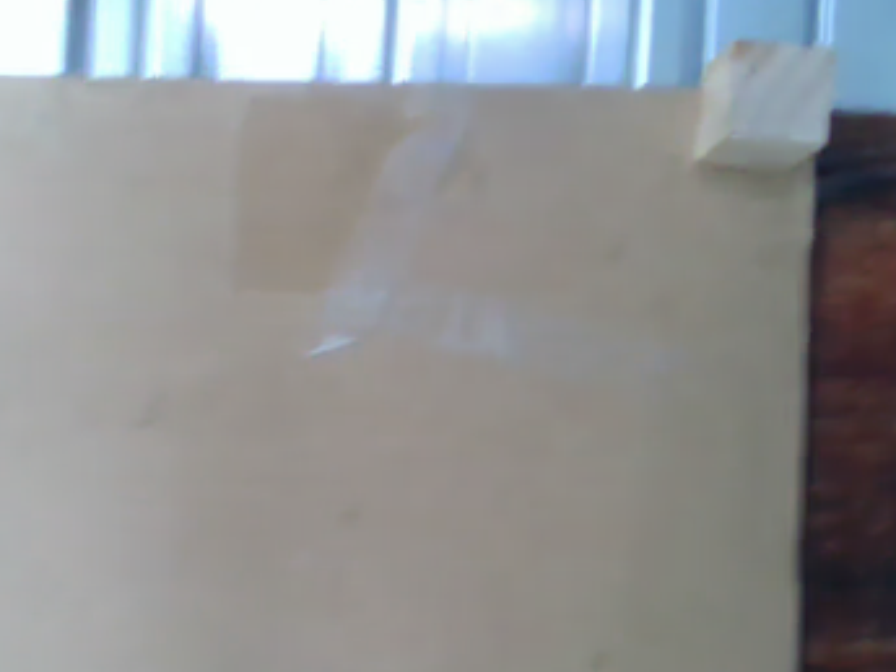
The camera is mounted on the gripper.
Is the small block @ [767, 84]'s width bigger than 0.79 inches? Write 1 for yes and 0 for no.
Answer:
1
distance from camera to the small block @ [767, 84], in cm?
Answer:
That's 35 centimetres.
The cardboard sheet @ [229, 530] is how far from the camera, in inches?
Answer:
Depth: 14 inches.
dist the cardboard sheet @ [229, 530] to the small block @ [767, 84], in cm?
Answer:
Roughly 21 centimetres in a straight line.
